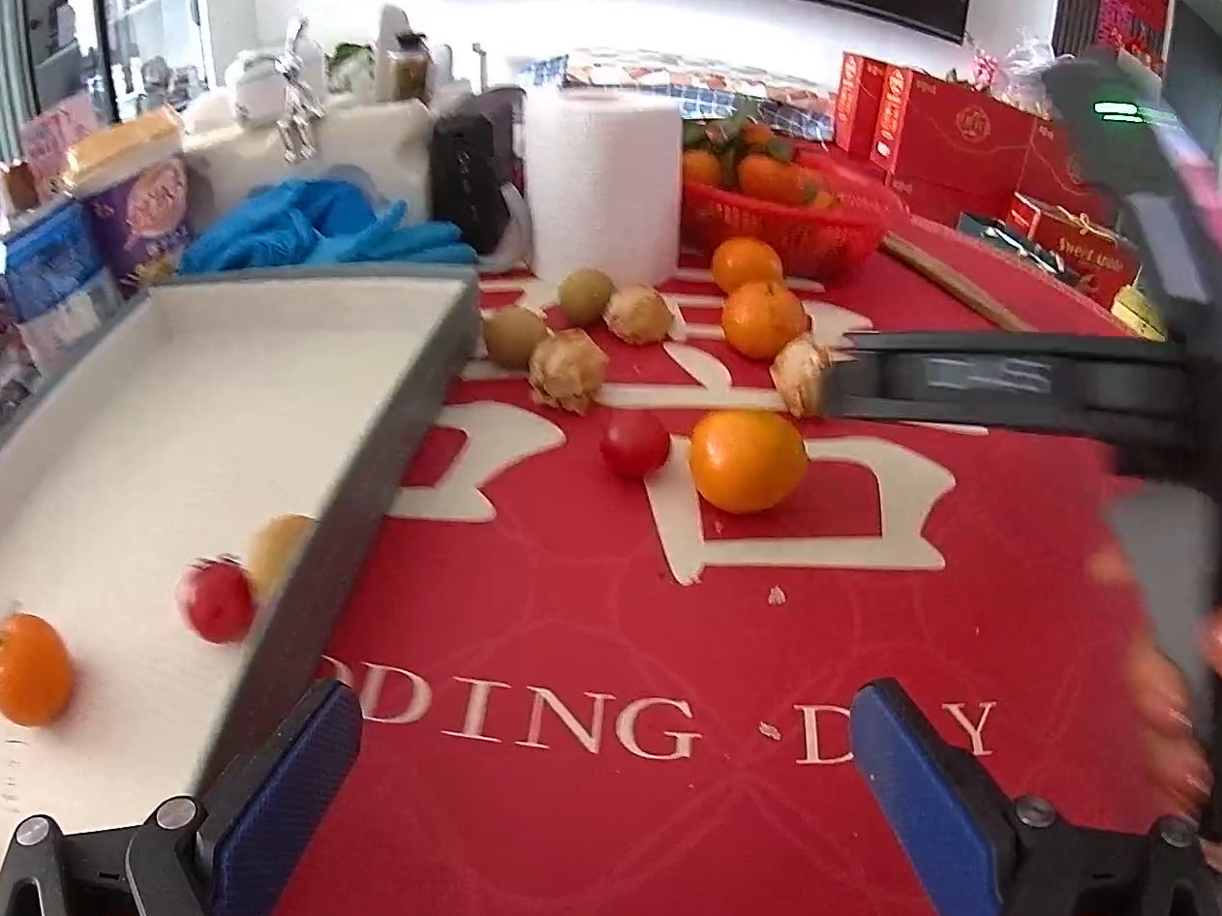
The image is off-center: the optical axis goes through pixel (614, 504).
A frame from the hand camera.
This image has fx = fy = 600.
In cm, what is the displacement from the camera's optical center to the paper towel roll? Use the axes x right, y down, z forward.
0.0, -15.7, 24.9
